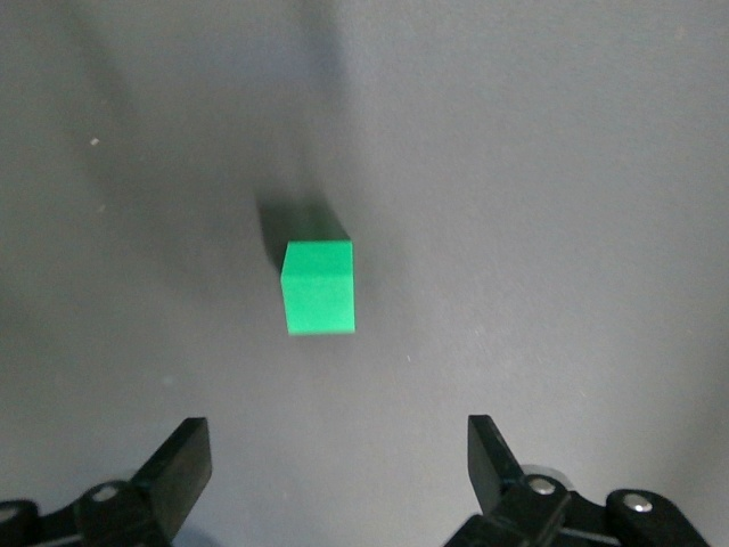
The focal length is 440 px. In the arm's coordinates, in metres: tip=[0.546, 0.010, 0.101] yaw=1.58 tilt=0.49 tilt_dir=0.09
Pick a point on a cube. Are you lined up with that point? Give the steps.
Cube: pixel (320, 288)
Going straight down, the gripper lands at: (340, 324)
Error right in the picture ≈ -0.008 m
Error up in the picture ≈ 0.022 m
Picture right, in the arm's axes = (cos(yaw), sin(yaw)) = (cos(1.58), sin(1.58)) = (-0.009, 1.000)
Picture up, in the arm's axes = (-sin(yaw), cos(yaw)) = (-1.000, -0.009)
Move = error right × picture right + error up × picture up = -0.008 × (-0.009, 1.000) + 0.022 × (-1.000, -0.009) = (-0.022, -0.008) m
Target = tip + move = (0.546, 0.010) + (-0.022, -0.008) = (0.524, 0.002) m
Distance to move = √((-0.022)² + (-0.008)²) = 0.023 m
Lined up (within 0.02 m)? 0.023 ≥ 0.02, so no
